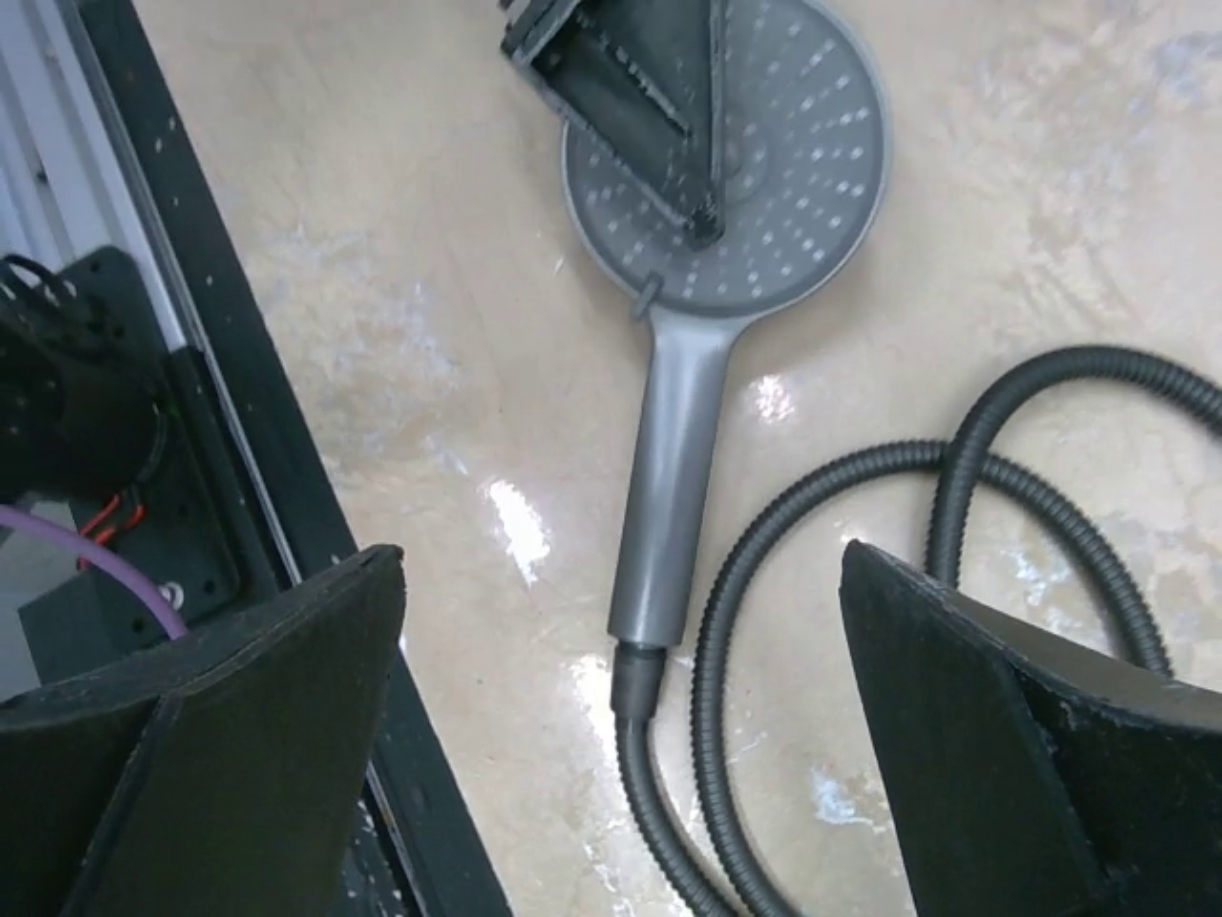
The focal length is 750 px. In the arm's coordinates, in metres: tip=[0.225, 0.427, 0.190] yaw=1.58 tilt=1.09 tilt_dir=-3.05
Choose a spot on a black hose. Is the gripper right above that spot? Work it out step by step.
Black hose: pixel (1159, 377)
Spot straight below the gripper: (684, 592)
Offset right in the image ≈ 0.186 m
Offset up in the image ≈ 0.080 m
Image right, in the arm's axes = (cos(yaw), sin(yaw)) = (cos(1.58), sin(1.58)) = (-0.009, 1.000)
Image up, in the arm's axes = (-sin(yaw), cos(yaw)) = (-1.000, -0.009)
Move = offset right × image right + offset up × image up = 0.186 × (-0.009, 1.000) + 0.080 × (-1.000, -0.009) = (-0.082, 0.185) m
Goal = tip + move = (0.225, 0.427) + (-0.082, 0.185) = (0.143, 0.612) m
Length of the move = √((-0.082)² + 0.185²) = 0.202 m
Lined up (within 0.02 m)? 0.202 ≥ 0.02, so no
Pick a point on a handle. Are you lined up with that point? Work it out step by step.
Handle: pixel (676, 438)
Spot straight below the gripper: (684, 592)
Offset right in the image ≈ -0.001 m
Offset up in the image ≈ 0.061 m
Image right, in the arm's axes = (cos(yaw), sin(yaw)) = (cos(1.58), sin(1.58)) = (-0.009, 1.000)
Image up, in the arm's axes = (-sin(yaw), cos(yaw)) = (-1.000, -0.009)
Move = offset right × image right + offset up × image up = -0.001 × (-0.009, 1.000) + 0.061 × (-1.000, -0.009) = (-0.061, -0.002) m
Goal = tip + move = (0.225, 0.427) + (-0.061, -0.002) = (0.164, 0.425) m
Length of the move = √((-0.061)² + (-0.002)²) = 0.061 m
Lined up (within 0.02 m)? 0.061 ≥ 0.02, so no
